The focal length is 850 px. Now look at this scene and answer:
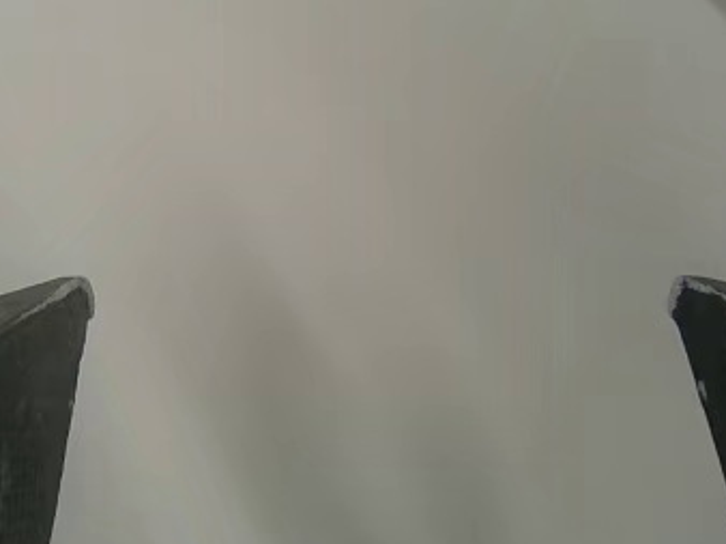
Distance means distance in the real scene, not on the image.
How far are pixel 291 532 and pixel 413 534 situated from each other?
0.02 meters

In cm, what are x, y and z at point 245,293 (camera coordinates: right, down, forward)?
(-2.2, 0.4, 16.4)

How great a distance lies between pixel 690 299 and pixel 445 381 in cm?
6.5

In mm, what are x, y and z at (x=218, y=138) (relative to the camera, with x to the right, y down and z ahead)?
(-29, -27, 168)

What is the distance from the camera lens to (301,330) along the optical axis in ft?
0.53

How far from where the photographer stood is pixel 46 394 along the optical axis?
0.09 m

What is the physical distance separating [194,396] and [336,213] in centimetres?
4.4

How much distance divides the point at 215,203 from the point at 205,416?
0.135 feet

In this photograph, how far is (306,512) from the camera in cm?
15.7

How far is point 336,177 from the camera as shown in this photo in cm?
16.6

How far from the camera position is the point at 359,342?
16.1cm

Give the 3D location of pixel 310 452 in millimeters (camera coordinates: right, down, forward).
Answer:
(-10, 33, 159)

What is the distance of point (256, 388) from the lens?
0.527 feet

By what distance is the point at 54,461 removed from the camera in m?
0.09

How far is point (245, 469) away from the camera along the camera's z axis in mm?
158

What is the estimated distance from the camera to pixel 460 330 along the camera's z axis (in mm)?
160
